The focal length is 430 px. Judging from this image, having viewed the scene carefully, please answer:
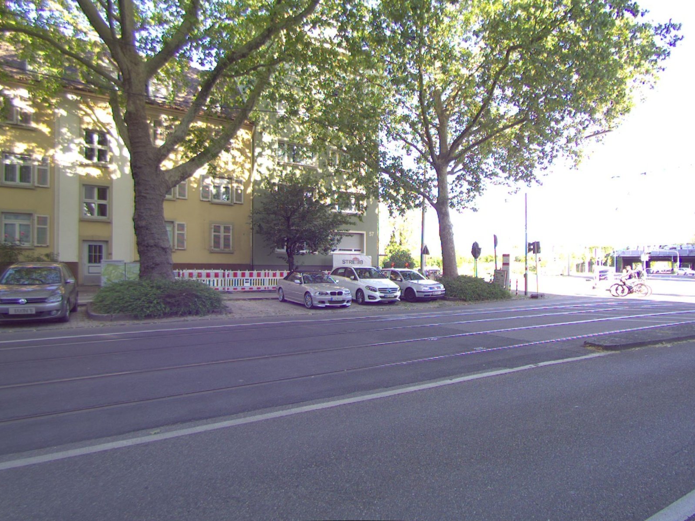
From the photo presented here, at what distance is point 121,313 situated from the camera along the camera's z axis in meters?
12.4

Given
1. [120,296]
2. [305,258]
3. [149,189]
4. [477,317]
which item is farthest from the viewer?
[305,258]

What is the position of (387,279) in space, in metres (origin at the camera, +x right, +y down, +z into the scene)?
(1.72, 0.77, 18.19)

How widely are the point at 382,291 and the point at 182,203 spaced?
593 inches

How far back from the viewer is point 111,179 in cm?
2392

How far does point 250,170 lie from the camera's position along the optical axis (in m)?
28.1

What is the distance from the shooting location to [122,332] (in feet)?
29.2

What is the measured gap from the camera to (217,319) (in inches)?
442

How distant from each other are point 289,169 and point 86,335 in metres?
21.9

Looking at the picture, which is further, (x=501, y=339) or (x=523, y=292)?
(x=523, y=292)

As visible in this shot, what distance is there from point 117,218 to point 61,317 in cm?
1375

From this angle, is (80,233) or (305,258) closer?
(80,233)

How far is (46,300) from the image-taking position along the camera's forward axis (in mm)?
11233

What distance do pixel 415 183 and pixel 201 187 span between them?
1332 cm

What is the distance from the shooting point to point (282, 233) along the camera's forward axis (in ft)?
81.9

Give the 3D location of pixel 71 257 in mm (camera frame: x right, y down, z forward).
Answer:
(-14557, -157, 22993)

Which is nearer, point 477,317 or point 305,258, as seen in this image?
point 477,317

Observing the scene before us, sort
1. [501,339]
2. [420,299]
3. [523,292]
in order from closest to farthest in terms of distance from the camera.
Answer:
[501,339]
[420,299]
[523,292]

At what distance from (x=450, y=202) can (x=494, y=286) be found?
24.0 ft

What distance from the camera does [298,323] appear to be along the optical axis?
10.3 m

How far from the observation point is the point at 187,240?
1033 inches

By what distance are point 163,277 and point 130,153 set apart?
402 centimetres

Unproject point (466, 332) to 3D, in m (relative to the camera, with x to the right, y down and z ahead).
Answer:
(2.51, 1.45, 8.91)
